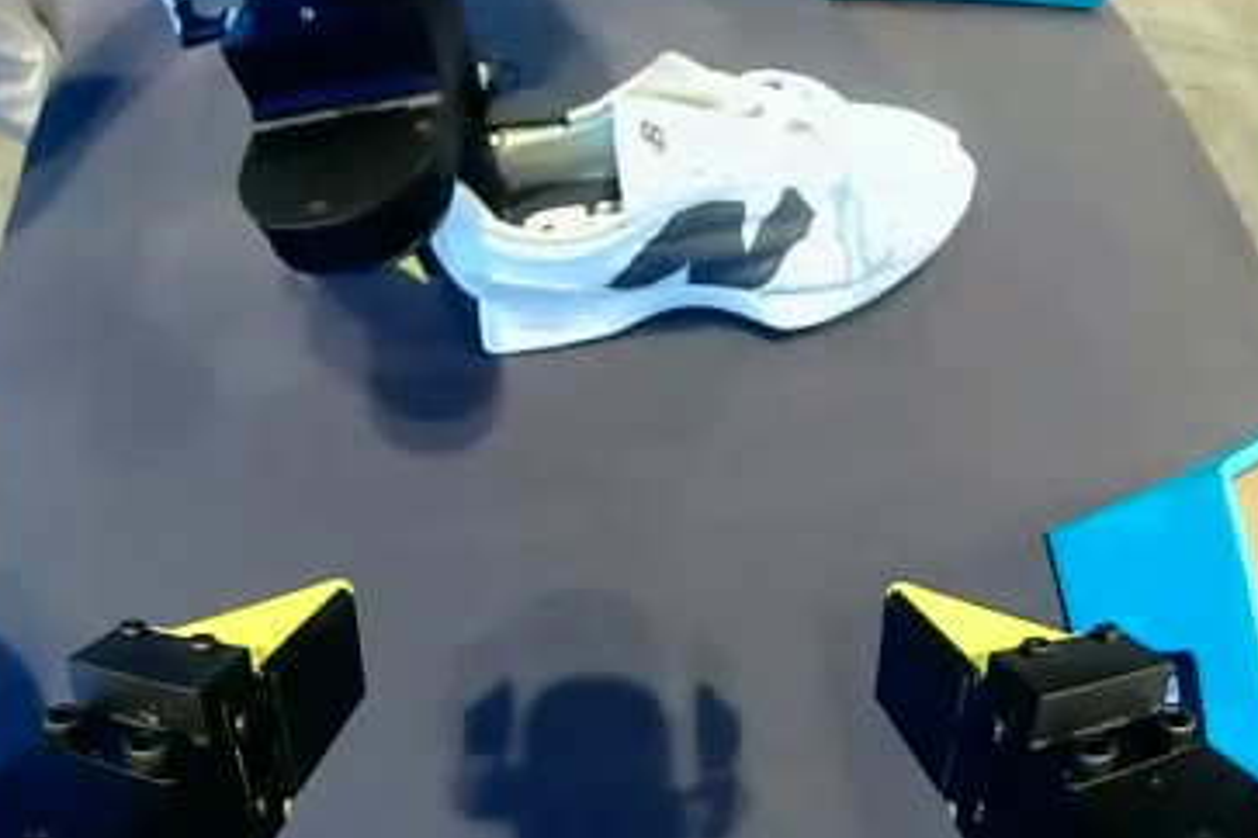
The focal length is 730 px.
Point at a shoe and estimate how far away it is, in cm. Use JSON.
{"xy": [732, 192], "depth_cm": 30.6}
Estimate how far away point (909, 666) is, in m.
0.102
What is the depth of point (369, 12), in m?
0.188
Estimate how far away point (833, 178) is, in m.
0.320
